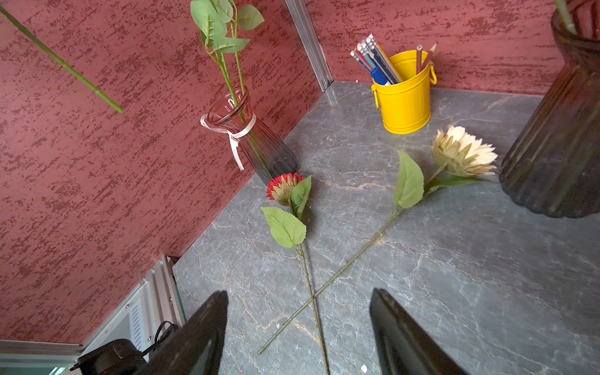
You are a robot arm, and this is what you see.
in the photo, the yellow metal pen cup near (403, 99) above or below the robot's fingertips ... above
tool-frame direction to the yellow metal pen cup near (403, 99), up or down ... up
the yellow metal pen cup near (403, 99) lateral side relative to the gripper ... right
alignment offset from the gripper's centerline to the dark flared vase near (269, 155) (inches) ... left: 2.5, then down: 2.7
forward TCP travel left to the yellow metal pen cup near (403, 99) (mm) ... 347
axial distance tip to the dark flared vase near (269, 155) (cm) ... 38.3
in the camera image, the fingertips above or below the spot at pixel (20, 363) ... above
